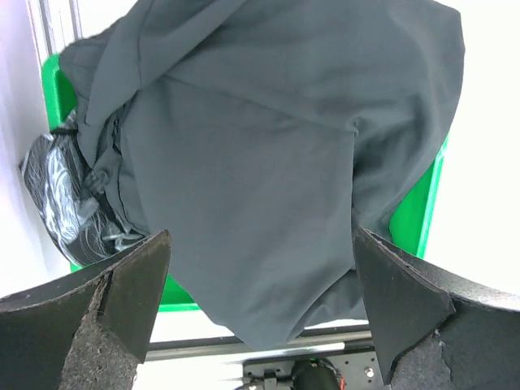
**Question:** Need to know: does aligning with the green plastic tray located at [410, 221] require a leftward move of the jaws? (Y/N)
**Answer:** N

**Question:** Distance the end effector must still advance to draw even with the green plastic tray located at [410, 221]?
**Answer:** Looking down the gripper's axis, the fingertips are behind the green plastic tray located at [410, 221] by 0.129m.

